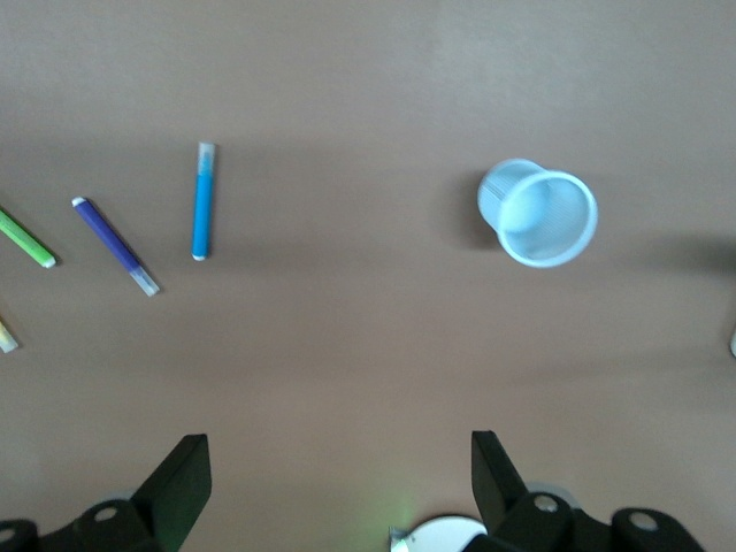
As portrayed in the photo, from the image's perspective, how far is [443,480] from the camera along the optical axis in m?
0.65

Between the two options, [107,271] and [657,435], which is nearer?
[107,271]

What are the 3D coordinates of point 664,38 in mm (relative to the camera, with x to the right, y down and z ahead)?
(291, -238, 438)

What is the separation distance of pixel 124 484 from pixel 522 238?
656mm

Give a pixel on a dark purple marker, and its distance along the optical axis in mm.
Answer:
[113,244], 506 mm

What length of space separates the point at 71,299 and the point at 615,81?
2.188 feet

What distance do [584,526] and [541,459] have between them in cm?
59.9

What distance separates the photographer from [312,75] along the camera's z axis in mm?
451

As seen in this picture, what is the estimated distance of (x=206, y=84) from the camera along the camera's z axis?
1.492ft

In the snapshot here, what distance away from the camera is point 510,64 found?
44.7 centimetres

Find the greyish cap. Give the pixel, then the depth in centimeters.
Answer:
[206,151], 47.6 centimeters

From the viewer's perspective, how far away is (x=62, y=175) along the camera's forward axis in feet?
1.60

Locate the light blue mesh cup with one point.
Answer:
(541, 214)

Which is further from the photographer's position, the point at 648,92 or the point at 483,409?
the point at 483,409

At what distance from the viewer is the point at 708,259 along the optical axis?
52.2cm

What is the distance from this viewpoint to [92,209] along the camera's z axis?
0.49 metres

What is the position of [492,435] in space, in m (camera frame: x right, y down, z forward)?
(0.039, 0.050, 0.142)

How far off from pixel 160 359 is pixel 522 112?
526 millimetres

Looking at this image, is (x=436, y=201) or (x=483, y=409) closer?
(x=436, y=201)

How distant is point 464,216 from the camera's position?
1.656ft
